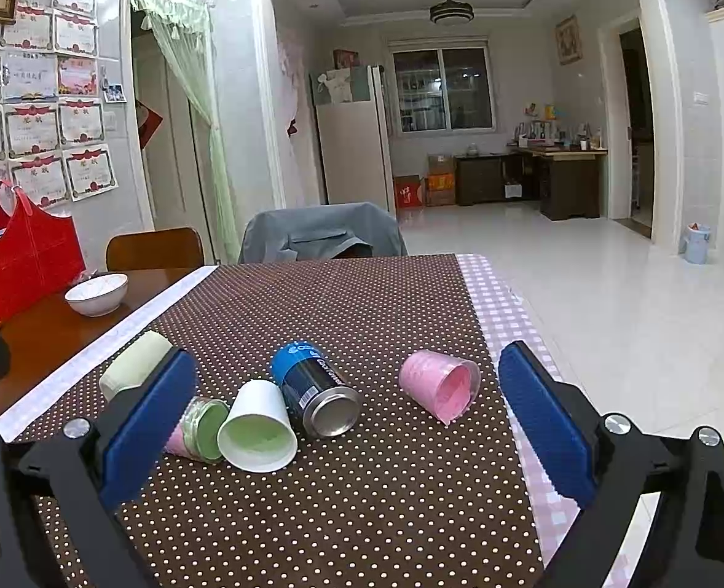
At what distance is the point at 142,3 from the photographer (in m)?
1.290

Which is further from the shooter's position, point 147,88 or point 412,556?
point 147,88

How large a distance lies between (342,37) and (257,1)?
104.84 inches

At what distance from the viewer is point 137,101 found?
206.1 cm

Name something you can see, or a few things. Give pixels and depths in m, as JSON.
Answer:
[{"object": "pink-labelled can", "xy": [198, 426], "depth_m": 0.323}, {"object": "blue can", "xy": [313, 390], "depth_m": 0.373}, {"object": "pink cup", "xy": [436, 383], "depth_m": 0.373}, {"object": "pale green cup", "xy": [136, 361], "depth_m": 0.416}, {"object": "white cup", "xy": [259, 429], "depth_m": 0.350}]

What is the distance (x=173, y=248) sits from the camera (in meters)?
1.126

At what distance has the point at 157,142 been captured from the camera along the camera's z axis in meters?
2.231

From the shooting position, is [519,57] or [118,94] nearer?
[118,94]

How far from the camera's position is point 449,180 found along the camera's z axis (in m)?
4.928

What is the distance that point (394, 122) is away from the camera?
4829 millimetres

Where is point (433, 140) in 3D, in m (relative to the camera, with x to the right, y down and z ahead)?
(1.010, -2.096, 4.892)

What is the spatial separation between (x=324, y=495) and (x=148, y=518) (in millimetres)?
169

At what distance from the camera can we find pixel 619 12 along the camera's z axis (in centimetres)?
215.2

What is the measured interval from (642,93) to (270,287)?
4131mm

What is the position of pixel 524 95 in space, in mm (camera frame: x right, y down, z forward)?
(2311, -2672, 4420)

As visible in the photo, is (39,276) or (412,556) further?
(39,276)

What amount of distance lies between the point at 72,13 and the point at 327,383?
5.825 feet

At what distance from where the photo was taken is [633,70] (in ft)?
8.779
